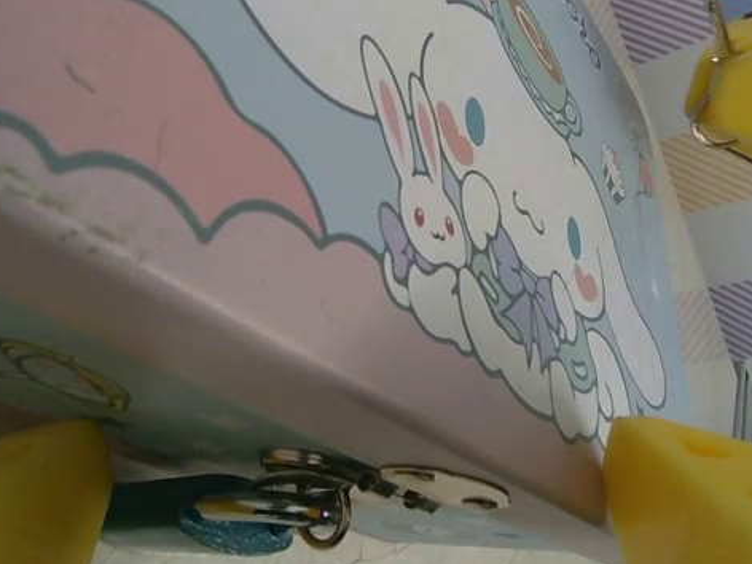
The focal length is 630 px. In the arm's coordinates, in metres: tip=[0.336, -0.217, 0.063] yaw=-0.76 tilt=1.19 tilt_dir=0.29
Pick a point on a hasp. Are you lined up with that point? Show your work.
Hasp: at (442, 486)
Where the gripper would land if lowered vertically: (354, 453)
Gap right in the picture ≈ 0.001 m
Gap up in the picture ≈ -0.006 m
Picture right, in the arm's axes = (cos(yaw), sin(yaw)) = (cos(-0.76), sin(-0.76)) = (0.725, -0.689)
Picture up, in the arm's axes = (-sin(yaw), cos(yaw)) = (0.689, 0.725)
Move = gap right · picture right + gap up · picture up = 0.001 · (0.725, -0.689) + (-0.006) · (0.689, 0.725) = (-0.003, -0.005) m
Goal = tip + move = (0.336, -0.217) + (-0.003, -0.005) = (0.333, -0.222) m
Length of the move = √((-0.003)² + (-0.005)²) = 0.006 m
Lined up (within 0.02 m)? 0.006 < 0.02, so yes
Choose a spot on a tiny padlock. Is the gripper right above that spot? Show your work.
Tiny padlock: at (228, 528)
Where the gripper would land if lowered vertically: (354, 453)
Gap right in the picture ≈ -0.011 m
Gap up in the picture ≈ -0.010 m
Picture right, in the arm's axes = (cos(yaw), sin(yaw)) = (cos(-0.76), sin(-0.76)) = (0.725, -0.689)
Picture up, in the arm's axes = (-sin(yaw), cos(yaw)) = (0.689, 0.725)
Move = gap right · picture right + gap up · picture up = -0.011 · (0.725, -0.689) + (-0.010) · (0.689, 0.725) = (-0.015, 0.000) m
Goal = tip + move = (0.336, -0.217) + (-0.015, 0.000) = (0.321, -0.217) m
Length of the move = √((-0.015)² + 0.000²) = 0.015 m
Lined up (within 0.02 m)? 0.015 < 0.02, so yes
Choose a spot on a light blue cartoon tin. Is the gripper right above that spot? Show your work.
Light blue cartoon tin: at (327, 72)
Where the gripper would land if lowered vertically: (354, 453)
Gap right in the picture ≈ -0.037 m
Gap up in the picture ≈ 0.034 m
Picture right, in the arm's axes = (cos(yaw), sin(yaw)) = (cos(-0.76), sin(-0.76)) = (0.725, -0.689)
Picture up, in the arm's axes = (-sin(yaw), cos(yaw)) = (0.689, 0.725)
Move = gap right · picture right + gap up · picture up = -0.037 · (0.725, -0.689) + 0.034 · (0.689, 0.725) = (-0.003, 0.050) m
Goal = tip + move = (0.336, -0.217) + (-0.003, 0.050) = (0.333, -0.167) m
Length of the move = √((-0.003)² + 0.050²) = 0.050 m
Lined up (within 0.02 m)? 0.050 ≥ 0.02, so no
